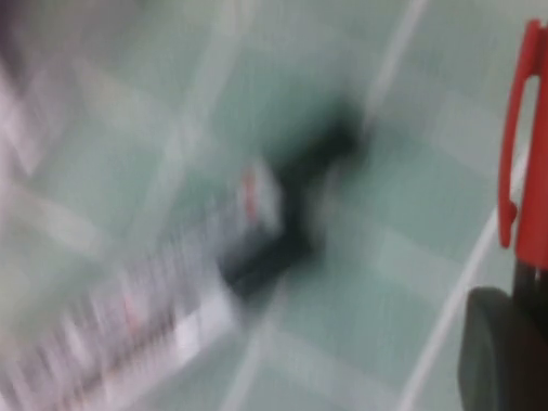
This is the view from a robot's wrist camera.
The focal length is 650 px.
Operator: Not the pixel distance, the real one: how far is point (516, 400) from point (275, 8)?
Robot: about 18 centimetres
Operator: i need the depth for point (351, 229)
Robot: about 22 centimetres
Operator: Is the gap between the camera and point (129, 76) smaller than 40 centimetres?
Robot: yep
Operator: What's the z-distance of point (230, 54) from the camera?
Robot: about 23 centimetres
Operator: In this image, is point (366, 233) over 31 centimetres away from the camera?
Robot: nope
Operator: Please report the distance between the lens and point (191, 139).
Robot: about 23 centimetres
